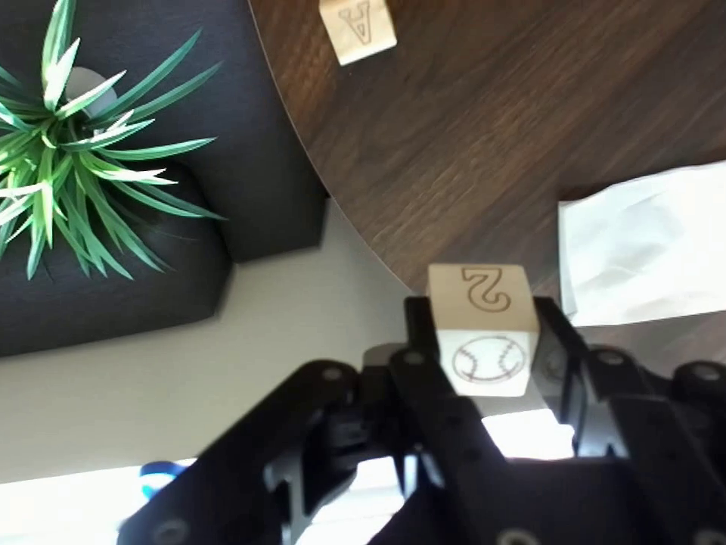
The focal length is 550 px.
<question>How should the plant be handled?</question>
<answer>Gently, without bending its leaves.</answer>
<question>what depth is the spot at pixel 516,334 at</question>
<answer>14.8 cm.</answer>
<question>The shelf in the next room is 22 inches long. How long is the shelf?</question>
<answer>22 inches</answer>
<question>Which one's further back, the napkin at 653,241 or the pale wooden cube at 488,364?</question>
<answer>The napkin.</answer>
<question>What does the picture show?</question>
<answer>A black gripper holds a wooden block near a round dark wood table with another block and a white paper-like sheet on it, beside a green leafy plant.</answer>
